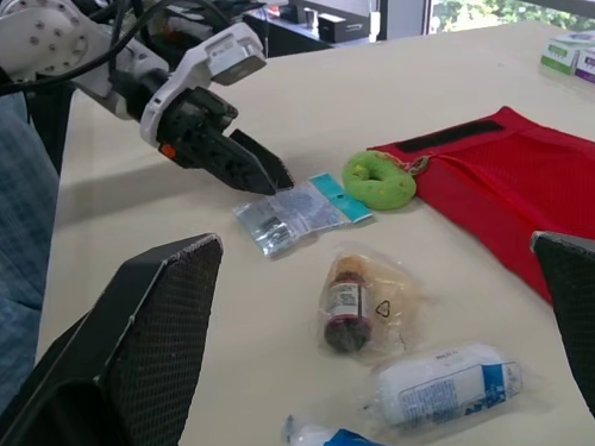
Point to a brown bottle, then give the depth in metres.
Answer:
(349, 308), 0.261 metres

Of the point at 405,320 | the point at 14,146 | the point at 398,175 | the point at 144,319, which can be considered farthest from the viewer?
the point at 14,146

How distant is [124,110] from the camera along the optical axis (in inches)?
14.97

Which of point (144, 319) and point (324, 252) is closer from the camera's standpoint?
point (144, 319)

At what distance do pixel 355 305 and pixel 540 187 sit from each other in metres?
0.21

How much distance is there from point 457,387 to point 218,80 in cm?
26.6

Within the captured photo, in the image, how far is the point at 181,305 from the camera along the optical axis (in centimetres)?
8.0

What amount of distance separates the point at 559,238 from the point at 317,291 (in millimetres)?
219

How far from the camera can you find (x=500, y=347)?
252mm

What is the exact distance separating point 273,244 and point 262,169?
6.1cm

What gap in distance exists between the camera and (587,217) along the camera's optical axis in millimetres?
330

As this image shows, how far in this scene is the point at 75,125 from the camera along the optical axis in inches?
21.73

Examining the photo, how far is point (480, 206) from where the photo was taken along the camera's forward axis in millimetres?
345

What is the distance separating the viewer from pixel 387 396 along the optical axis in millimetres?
225

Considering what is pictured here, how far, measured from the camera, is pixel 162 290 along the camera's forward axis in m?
0.07

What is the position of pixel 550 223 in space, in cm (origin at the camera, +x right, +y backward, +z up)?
(18.4, -32.5, 0.0)

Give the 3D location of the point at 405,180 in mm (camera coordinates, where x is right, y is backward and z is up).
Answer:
(89, -376, 35)

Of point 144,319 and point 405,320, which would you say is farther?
point 405,320
